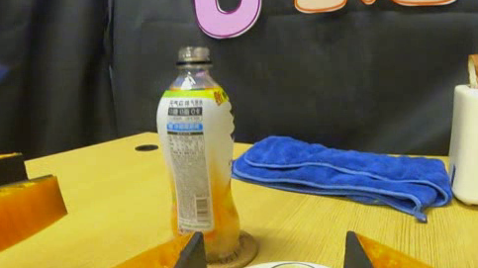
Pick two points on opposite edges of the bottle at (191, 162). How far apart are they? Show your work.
True span ≈ 5.2 cm
Opposite edges: (168, 167), (233, 154)
Span in pixels = √((233 - 168)² + (167 - 154)²) = 66 px
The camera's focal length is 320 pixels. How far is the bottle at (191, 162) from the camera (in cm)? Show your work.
Distance = focal length · true span / span in pixels = 320 · 5.2 / 66 = 25.2 cm
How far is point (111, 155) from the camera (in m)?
0.645
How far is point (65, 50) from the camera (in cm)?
101.7
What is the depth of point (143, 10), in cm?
105.8
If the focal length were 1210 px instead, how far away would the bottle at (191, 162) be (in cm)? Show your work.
Distance = focal length · true span / span in pixels = 1210 · 5.2 / 66 = 95.3 cm
